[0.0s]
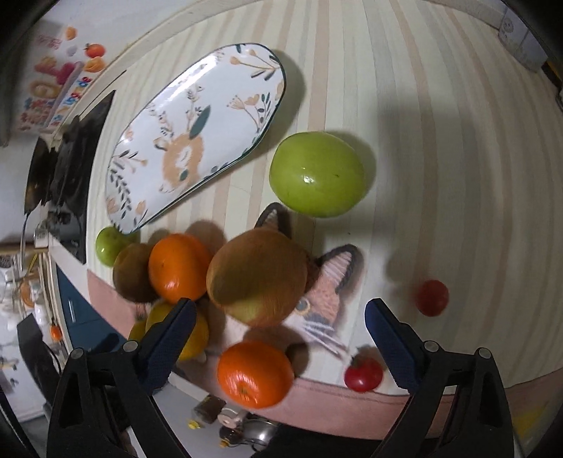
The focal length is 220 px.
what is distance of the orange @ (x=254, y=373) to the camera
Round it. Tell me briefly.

14cm or so.

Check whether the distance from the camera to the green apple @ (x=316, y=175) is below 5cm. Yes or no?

No

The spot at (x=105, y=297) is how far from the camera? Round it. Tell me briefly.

Close to 30cm.

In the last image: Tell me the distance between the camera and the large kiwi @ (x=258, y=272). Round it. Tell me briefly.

Roughly 12cm.

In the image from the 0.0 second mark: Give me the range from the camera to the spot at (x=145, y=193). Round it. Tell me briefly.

It's roughly 23cm from the lens.

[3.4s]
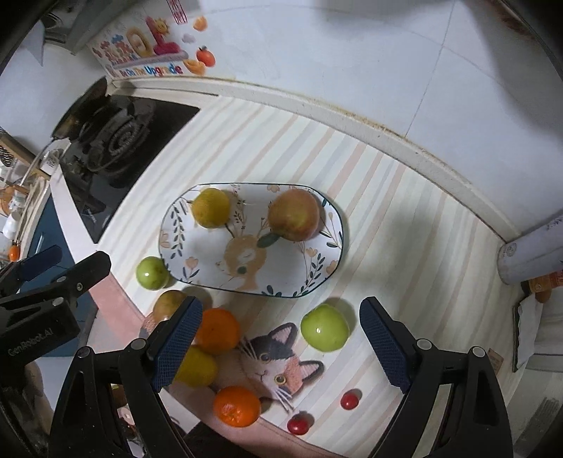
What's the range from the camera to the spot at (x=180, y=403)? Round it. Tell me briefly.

Roughly 26cm.

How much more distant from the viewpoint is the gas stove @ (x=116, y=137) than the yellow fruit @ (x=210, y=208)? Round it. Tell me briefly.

15cm more distance.

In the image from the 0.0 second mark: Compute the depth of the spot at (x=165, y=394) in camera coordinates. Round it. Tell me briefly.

Its depth is about 130cm.

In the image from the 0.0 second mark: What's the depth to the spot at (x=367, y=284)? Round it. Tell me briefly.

I'd say 15cm.

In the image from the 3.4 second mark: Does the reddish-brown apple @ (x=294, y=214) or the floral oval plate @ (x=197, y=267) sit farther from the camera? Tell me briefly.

Probably the floral oval plate.

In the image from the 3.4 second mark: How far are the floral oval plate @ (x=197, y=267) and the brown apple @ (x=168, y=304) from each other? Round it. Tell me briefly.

The distance is about 8cm.

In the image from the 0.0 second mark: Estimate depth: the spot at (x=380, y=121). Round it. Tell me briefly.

Close to 14cm.

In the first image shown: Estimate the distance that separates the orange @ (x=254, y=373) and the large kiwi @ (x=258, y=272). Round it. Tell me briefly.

Close to 8cm.

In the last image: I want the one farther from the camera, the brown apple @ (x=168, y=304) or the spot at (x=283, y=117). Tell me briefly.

The spot at (x=283, y=117) is more distant.

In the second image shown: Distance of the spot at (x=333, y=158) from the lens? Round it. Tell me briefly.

35cm, roughly.

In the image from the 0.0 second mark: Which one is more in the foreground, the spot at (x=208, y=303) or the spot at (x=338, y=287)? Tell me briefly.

Pretty sure it's the spot at (x=338, y=287).

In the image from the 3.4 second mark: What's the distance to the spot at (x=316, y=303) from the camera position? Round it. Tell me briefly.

Its depth is about 29cm.

